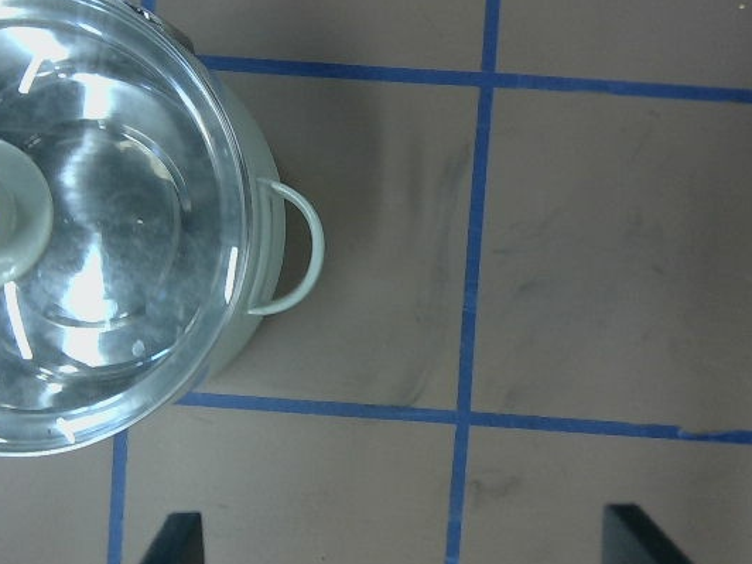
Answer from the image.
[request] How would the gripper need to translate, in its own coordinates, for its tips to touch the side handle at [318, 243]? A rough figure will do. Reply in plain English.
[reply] 1 in to the left, 2 in up and 8 in forward, relative to the hand.
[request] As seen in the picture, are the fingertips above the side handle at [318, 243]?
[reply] No.
